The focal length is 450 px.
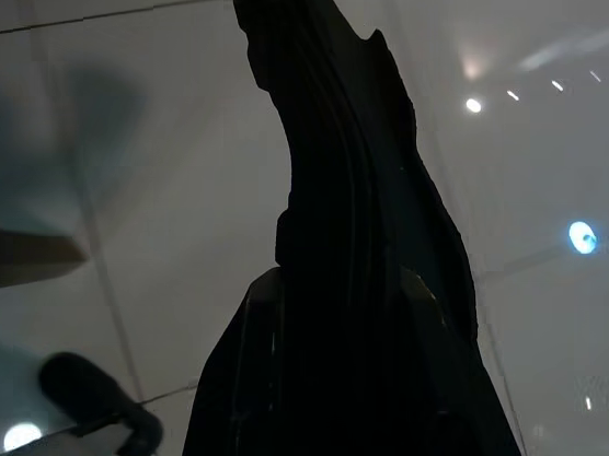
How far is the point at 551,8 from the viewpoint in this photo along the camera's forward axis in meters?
0.902

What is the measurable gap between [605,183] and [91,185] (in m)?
0.973

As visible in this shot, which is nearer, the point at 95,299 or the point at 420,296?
the point at 420,296

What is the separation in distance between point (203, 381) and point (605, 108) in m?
1.105

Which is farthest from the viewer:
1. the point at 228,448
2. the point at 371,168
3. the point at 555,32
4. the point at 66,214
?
the point at 555,32

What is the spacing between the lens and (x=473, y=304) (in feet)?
0.398

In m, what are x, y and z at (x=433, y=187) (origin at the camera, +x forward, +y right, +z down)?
(0.144, 0.041, -0.013)

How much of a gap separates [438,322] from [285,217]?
4.8 cm

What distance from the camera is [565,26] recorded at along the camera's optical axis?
90.9cm

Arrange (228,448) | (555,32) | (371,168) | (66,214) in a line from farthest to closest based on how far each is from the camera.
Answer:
(555,32) → (66,214) → (371,168) → (228,448)

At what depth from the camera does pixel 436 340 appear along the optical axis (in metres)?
0.077

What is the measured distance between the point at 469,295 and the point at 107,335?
59.2 centimetres

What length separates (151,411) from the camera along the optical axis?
1.991ft

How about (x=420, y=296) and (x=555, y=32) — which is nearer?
(x=420, y=296)

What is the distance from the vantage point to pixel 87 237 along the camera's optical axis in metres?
0.606

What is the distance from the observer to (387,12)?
2.640 feet

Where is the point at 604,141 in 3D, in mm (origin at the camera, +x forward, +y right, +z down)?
(927, 622, -180)

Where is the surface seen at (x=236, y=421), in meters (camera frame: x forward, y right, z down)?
(0.068, -0.010, 0.029)

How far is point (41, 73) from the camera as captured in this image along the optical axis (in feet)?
2.020

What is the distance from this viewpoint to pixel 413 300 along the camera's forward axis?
8.5cm

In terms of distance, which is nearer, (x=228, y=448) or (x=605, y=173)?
(x=228, y=448)

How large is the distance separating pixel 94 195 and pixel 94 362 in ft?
0.752

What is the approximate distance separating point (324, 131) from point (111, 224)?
0.580 m
